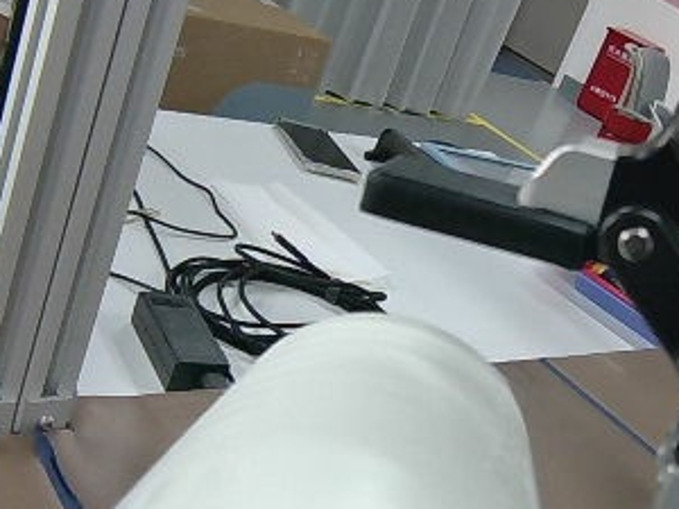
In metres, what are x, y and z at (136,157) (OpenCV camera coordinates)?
(-0.099, -0.048, 0.539)

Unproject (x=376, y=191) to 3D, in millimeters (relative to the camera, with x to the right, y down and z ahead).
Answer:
(6, -10, 169)

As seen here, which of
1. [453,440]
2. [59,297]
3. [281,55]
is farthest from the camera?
[281,55]

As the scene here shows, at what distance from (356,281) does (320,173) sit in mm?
310

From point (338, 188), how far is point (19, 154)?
87.6 cm

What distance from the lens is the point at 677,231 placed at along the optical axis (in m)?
0.16

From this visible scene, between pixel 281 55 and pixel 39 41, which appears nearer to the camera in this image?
pixel 39 41

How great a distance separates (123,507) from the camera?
0.460 ft

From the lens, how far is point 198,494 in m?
0.13

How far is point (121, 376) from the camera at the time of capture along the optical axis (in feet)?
2.70

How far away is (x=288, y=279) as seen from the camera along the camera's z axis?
1.05m

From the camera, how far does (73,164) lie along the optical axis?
0.52m

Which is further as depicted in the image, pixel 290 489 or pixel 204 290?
pixel 204 290

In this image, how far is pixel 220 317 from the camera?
0.93 m

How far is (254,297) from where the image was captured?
1.01 meters

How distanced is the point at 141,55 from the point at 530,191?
37.7 cm

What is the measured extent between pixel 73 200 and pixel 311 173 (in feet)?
2.83

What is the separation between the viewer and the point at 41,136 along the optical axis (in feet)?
1.67

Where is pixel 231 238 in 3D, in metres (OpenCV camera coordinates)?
(-0.110, -0.016, 1.116)

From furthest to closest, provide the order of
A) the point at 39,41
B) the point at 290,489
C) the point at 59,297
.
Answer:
the point at 59,297, the point at 39,41, the point at 290,489

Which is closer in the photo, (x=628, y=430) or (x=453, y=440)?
(x=453, y=440)

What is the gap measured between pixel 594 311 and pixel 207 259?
53.1cm

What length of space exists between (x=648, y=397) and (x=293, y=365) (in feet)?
2.69
